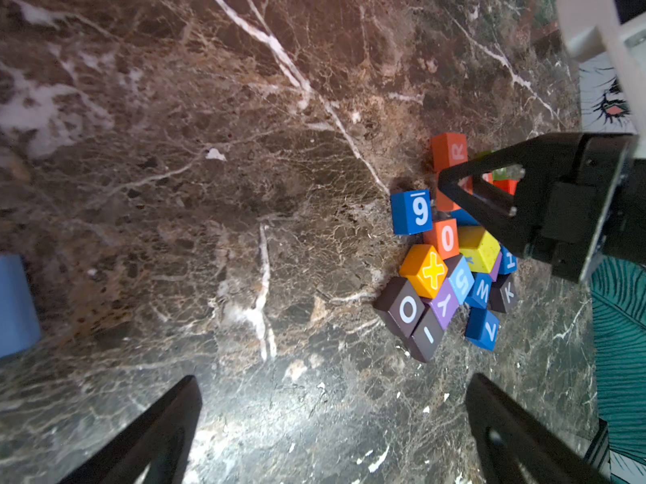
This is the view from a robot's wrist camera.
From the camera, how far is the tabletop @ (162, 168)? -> 12.7 cm.
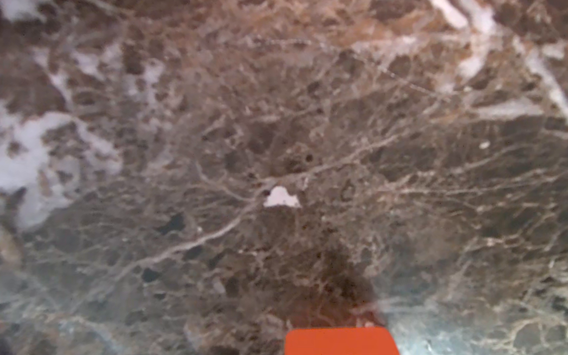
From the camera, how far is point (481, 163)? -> 9.0 cm.
